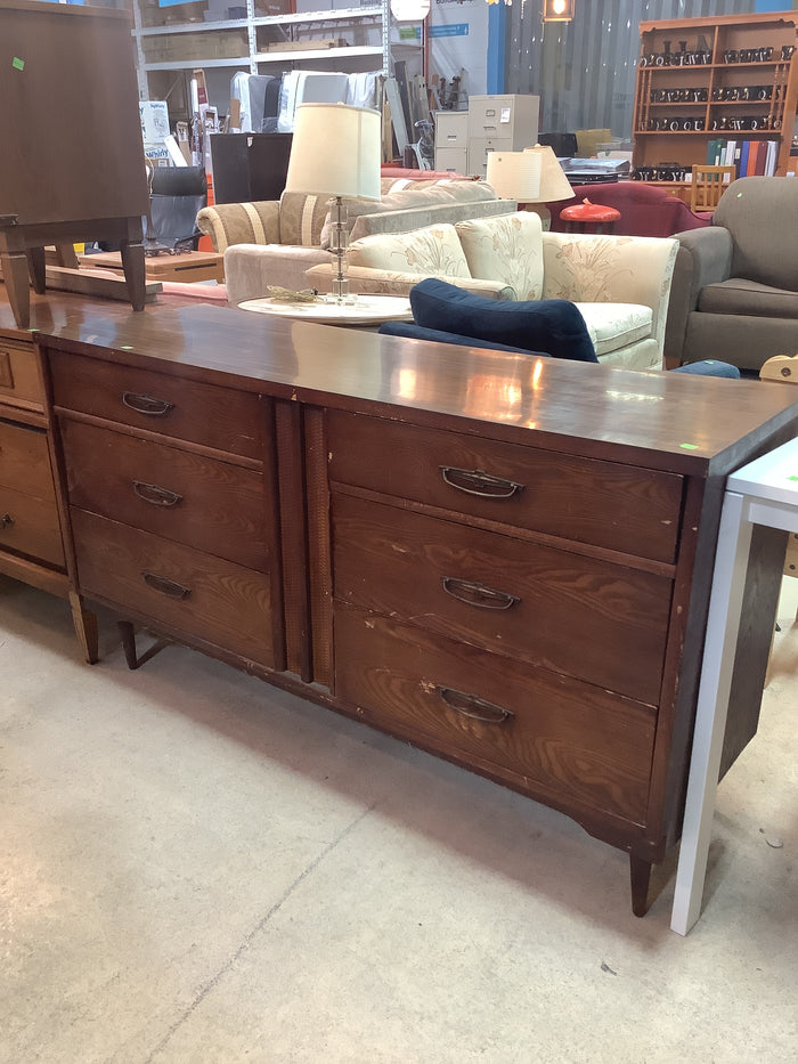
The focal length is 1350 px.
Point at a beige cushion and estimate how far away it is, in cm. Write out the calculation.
Location: (413, 252)
Edges: (349, 250), (463, 253)
Size in the image = sqrt((463 - 349)^2 + (253 - 250)^2) = 114 px
True size: about 41.4 cm
Depth = focal length * true size / size in the image = 1350 * 41.4 / 114 = 490.3 cm
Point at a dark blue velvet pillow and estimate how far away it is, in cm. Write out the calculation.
Location: (504, 321)
Edges: (410, 298), (591, 341)
Size in the image = sqrt((591 - 410)^2 + (341 - 298)^2) = 186 px
True size: about 42.4 cm
Depth = focal length * true size / size in the image = 1350 * 42.4 / 186 = 307.7 cm
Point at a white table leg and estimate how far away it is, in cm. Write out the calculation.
Location: (711, 707)
Edges: (684, 933), (739, 495)
Size in the image = sqrt((739 - 684)^2 + (933 - 495)^2) = 441 px
True size: about 81.8 cm
Depth = focal length * true size / size in the image = 1350 * 81.8 / 441 = 250.4 cm
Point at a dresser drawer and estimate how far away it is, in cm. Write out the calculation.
Location: (516, 489)
Edges: (328, 441), (677, 520)
Size in the image = sqrt((677 - 328)^2 + (520 - 441)^2) = 358 px
True size: about 66.8 cm
Depth = focal length * true size / size in the image = 1350 * 66.8 / 358 = 251.9 cm
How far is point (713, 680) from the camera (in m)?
2.480
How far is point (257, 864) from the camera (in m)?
2.806
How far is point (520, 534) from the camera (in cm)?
253.8
